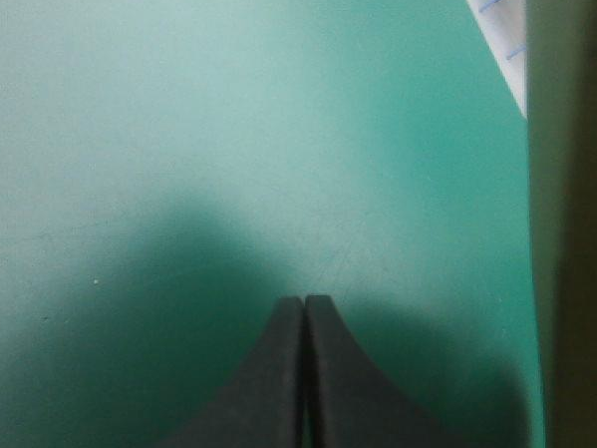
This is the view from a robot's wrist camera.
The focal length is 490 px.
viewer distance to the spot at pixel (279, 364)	8.6 centimeters
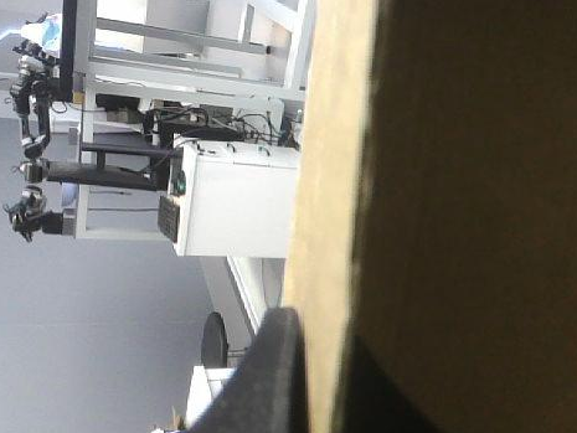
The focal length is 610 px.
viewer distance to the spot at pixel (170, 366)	307.8 centimeters
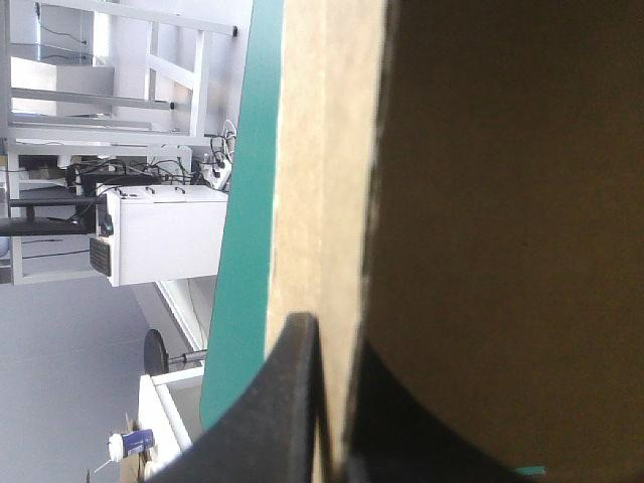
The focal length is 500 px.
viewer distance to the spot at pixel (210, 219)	257.3 centimeters
